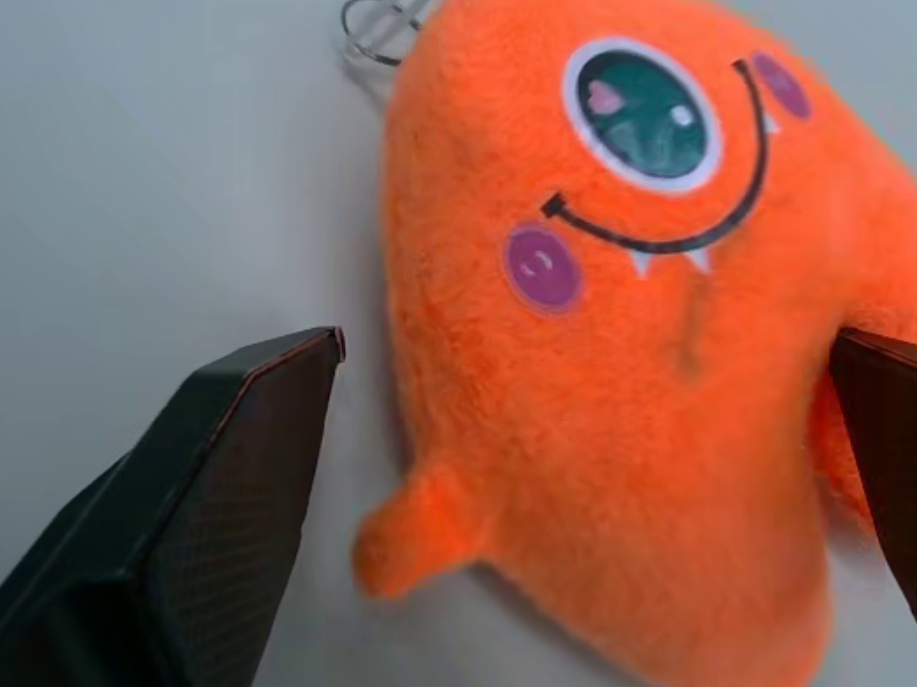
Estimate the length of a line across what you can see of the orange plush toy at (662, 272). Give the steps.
Actual size ≈ 9.1 cm
Opposite edges: (551, 614), (744, 22)
Size in pixels = √((744 - 551)² + (614 - 22)²) = 623 px
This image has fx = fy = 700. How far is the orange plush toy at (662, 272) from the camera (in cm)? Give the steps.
Depth = focal length × actual size / size in pixels = 700 × 9.1 / 623 = 10.2 cm
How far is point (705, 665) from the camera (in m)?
0.089
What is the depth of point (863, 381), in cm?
8.6
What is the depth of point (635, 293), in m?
0.091
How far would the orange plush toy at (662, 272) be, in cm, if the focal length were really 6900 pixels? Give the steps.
Depth = focal length × actual size / size in pixels = 6900 × 9.1 / 623 = 100.8 cm
